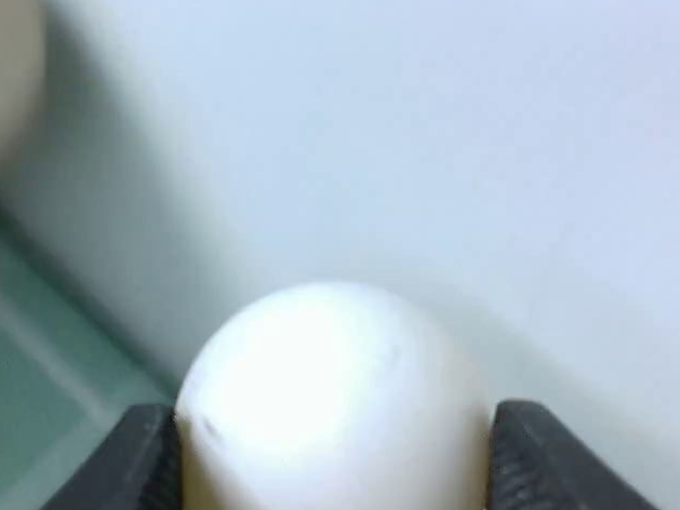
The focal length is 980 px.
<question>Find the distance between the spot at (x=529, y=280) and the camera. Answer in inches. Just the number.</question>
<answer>6.2</answer>
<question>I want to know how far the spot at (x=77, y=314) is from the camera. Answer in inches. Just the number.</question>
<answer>7.7</answer>
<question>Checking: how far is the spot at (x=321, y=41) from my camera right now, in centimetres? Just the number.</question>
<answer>15.7</answer>
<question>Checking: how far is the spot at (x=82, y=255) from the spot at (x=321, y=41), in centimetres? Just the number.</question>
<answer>7.6</answer>
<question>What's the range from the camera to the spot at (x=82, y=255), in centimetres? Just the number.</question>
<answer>20.1</answer>
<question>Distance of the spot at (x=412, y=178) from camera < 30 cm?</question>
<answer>yes</answer>
